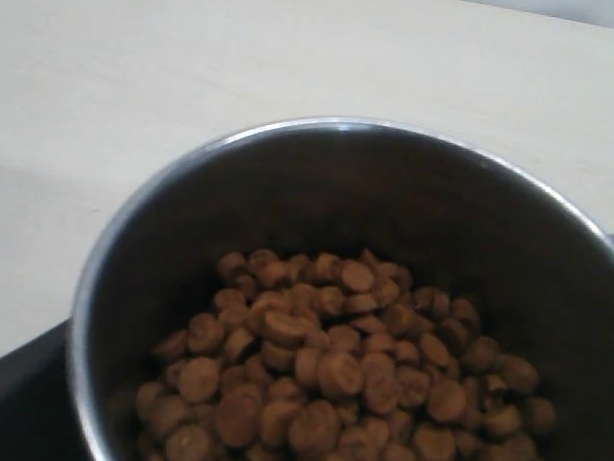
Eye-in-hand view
How far away from the viewer does pixel column 601, row 42 sit?
Options: 7.4 cm | 34.8 cm | 16.0 cm | 3.4 cm
34.8 cm
does pixel column 162, row 159 exceed 30 cm in distance from the camera
Options: Yes | No
No
Compute the depth of pixel column 510, row 105 in camera coordinates.
Options: 15.6 cm | 27.1 cm
27.1 cm
what's the gap in depth from pixel column 491, row 336 to pixel column 311, row 64
Options: 11.8 cm | 16.7 cm
16.7 cm
Could you estimate how much farther pixel column 335, row 46 is from the camera than pixel column 46, row 449?
Options: 13.8 cm | 22.6 cm
22.6 cm
Tell me how far it is between pixel column 601, row 42 and pixel column 311, row 64.
Options: 21.9 cm | 10.5 cm | 5.0 cm
21.9 cm
Checking: how far is pixel column 491, row 336 from pixel column 335, row 46?
Options: 23.0 cm | 10.8 cm | 15.8 cm | 7.4 cm
23.0 cm
